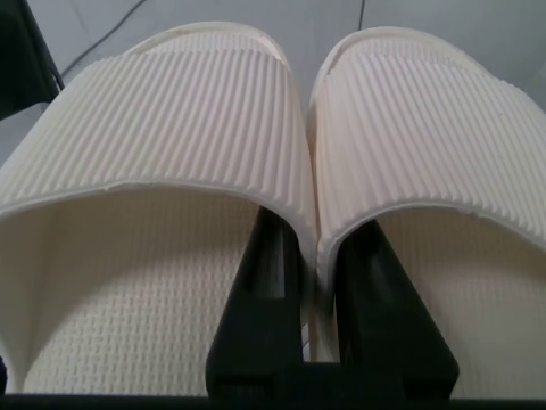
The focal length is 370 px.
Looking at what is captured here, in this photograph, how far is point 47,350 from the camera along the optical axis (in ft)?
0.400

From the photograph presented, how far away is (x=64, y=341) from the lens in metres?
0.119

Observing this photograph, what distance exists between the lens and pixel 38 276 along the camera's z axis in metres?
0.134

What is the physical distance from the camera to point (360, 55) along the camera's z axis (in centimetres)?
15.1

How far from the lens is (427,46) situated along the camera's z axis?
16.6cm

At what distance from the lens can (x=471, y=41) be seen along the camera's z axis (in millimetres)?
390

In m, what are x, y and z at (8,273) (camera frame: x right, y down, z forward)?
(-0.087, 0.023, 0.124)

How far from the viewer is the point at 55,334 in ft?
0.409

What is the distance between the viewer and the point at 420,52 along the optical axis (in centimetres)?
15.9

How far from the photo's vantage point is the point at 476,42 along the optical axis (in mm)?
386
